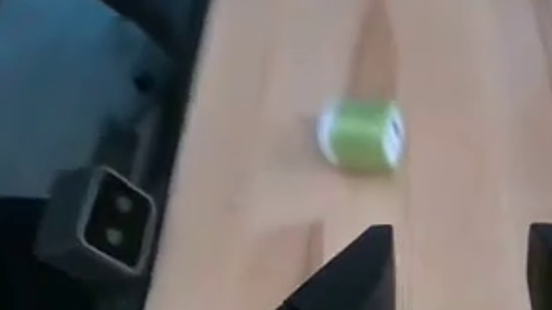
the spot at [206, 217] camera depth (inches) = 13.7
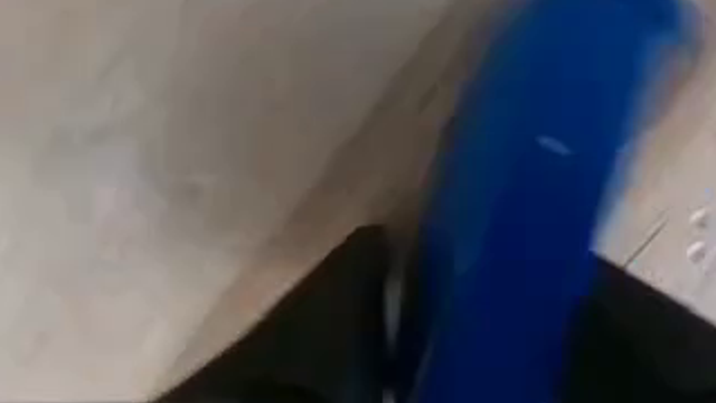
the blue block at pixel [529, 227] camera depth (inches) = 3.1
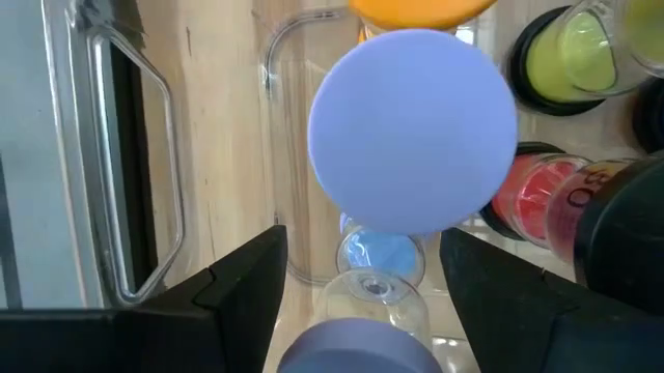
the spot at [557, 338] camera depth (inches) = 2.3
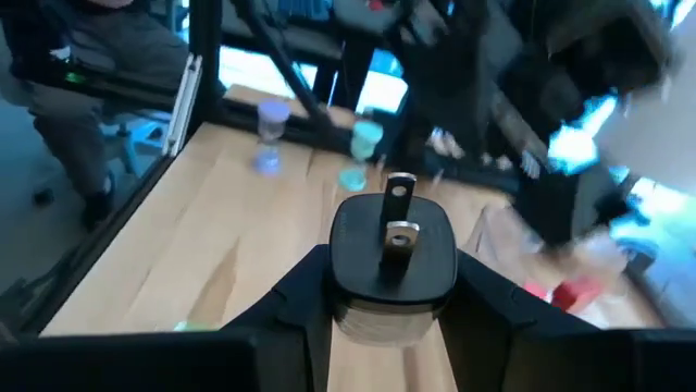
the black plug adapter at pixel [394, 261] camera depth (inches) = 3.3
